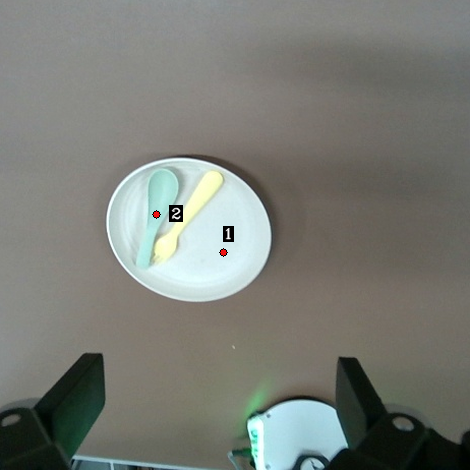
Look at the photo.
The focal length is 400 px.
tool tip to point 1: 35 centimetres.
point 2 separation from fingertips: 34 centimetres.
